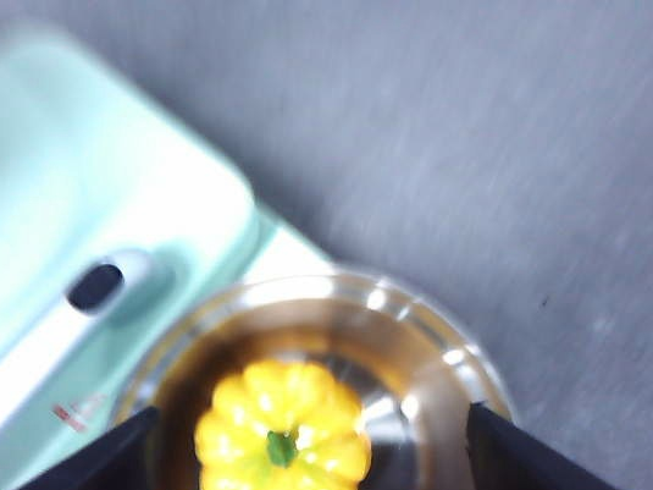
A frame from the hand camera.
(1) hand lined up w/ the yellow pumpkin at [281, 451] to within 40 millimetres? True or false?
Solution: false
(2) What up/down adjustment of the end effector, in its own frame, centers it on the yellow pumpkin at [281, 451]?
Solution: 0.074 metres down
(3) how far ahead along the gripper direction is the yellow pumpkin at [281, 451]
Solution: 0.086 metres
